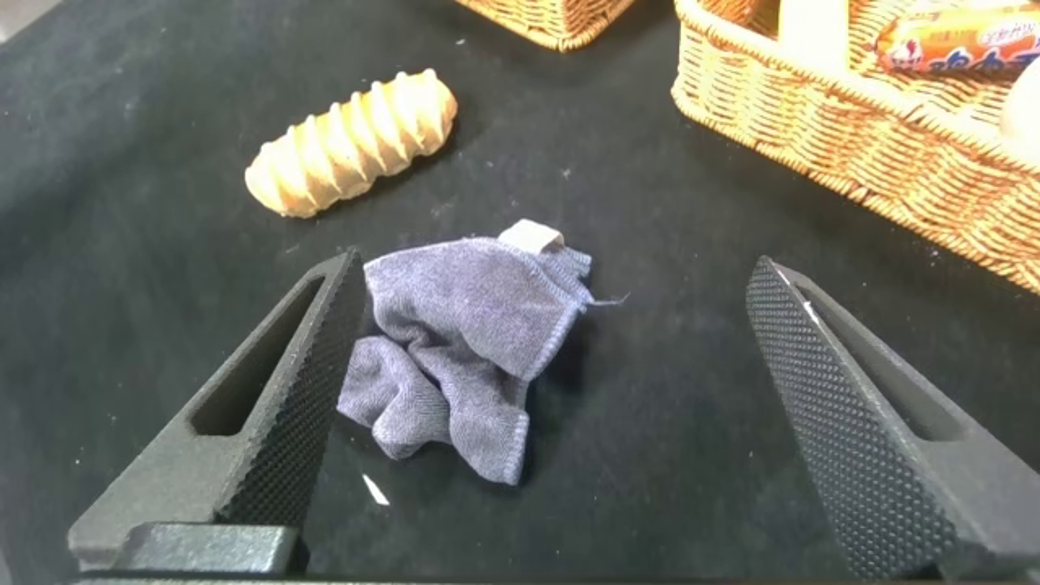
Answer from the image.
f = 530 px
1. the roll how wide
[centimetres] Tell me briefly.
Something like 5.9 centimeters.
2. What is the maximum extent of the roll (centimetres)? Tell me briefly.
I'd say 14.4 centimeters.
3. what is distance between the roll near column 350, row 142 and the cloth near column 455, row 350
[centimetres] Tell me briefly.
The distance is about 16.6 centimeters.
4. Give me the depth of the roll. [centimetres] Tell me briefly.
Looks like 33.3 centimeters.
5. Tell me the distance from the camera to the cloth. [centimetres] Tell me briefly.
Its depth is about 25.3 centimeters.
